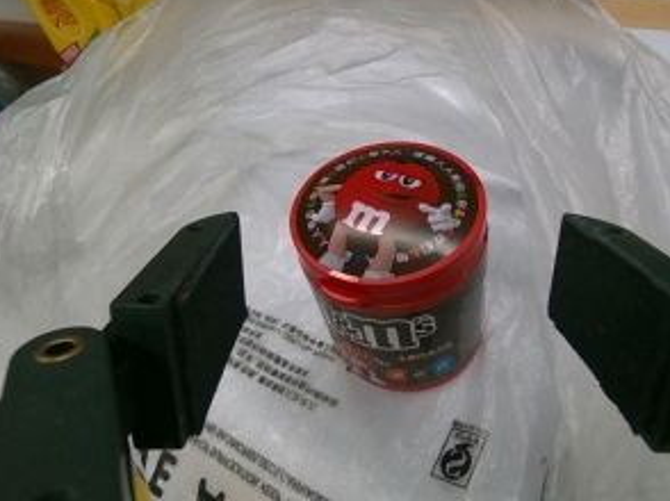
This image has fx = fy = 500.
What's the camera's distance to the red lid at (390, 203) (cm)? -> 15.9
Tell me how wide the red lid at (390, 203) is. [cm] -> 6.1
